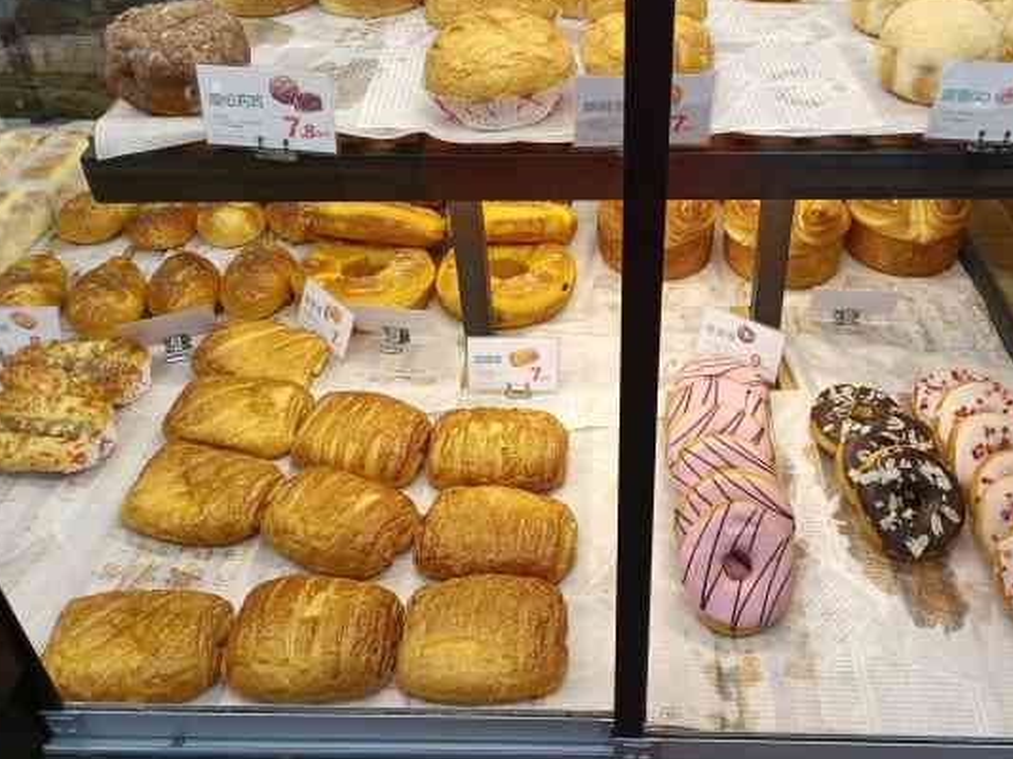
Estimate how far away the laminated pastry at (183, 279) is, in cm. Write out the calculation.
Endpoints: (147, 282), (220, 281)
Real span ≈ 7.9 cm
Span in the image = √((220 − 147)² + (282 − 281)²) = 73 px
Focal length ≈ 1000 px
Distance from the camera = focal length × real span ÷ span in the image = 1000 × 7.9 ÷ 73 = 108.2 cm
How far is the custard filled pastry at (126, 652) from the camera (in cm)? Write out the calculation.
Endpoints: (44, 646), (224, 645)
Real span ≈ 12.9 cm
Span in the image = √((224 − 44)² + (646 − 645)²) = 180 px
Distance from the camera = focal length × real span ÷ span in the image = 1000 × 12.9 ÷ 180 = 71.7 cm
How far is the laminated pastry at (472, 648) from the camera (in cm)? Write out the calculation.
Endpoints: (399, 640), (568, 640)
Real span ≈ 12.0 cm
Span in the image = 568 − 399 = 169 px
Distance from the camera = focal length × real span ÷ span in the image = 1000 × 12.0 ÷ 169 = 71.0 cm
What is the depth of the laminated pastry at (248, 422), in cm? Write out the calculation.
Endpoints: (175, 399), (301, 424)
Real span ≈ 11.0 cm
Span in the image = √((301 − 175)² + (424 − 399)²) = 128 px
Distance from the camera = focal length × real span ÷ span in the image = 1000 × 11.0 ÷ 128 = 85.9 cm
